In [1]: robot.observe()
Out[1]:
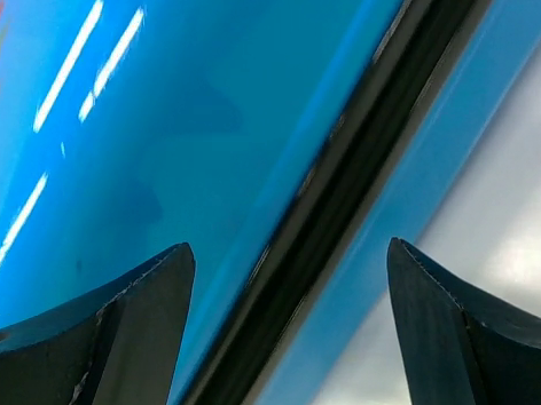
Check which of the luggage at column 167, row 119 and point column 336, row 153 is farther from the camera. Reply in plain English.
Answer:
Out of the luggage at column 167, row 119 and point column 336, row 153, the one further from the camera is point column 336, row 153.
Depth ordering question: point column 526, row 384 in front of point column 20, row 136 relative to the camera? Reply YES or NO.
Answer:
YES
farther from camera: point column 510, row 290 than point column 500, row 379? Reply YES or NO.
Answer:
YES
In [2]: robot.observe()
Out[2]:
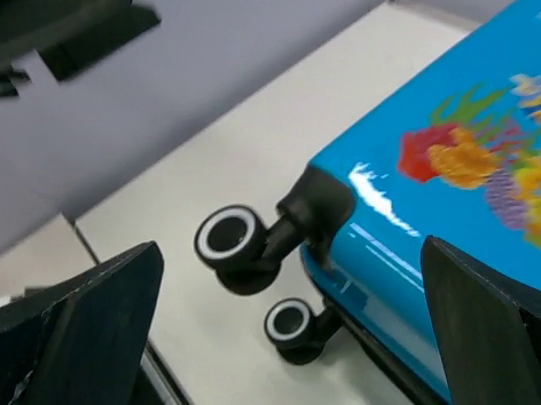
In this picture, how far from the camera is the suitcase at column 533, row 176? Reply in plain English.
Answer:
The camera sees the suitcase at column 533, row 176 at a depth of 0.294 metres.
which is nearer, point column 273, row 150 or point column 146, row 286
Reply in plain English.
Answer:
Out of point column 273, row 150 and point column 146, row 286, closest to the camera is point column 146, row 286.
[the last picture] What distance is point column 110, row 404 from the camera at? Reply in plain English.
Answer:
Point column 110, row 404 has a depth from the camera of 0.114 metres.
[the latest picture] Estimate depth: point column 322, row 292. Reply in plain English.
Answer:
In camera coordinates, point column 322, row 292 has a depth of 0.392 metres.
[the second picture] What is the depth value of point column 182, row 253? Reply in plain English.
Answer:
The distance from the camera to point column 182, row 253 is 0.621 metres.
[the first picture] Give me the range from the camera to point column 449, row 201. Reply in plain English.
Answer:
The distance between the lens and point column 449, row 201 is 0.278 metres.
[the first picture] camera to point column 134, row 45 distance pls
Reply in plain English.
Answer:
Point column 134, row 45 has a depth from the camera of 0.140 metres.
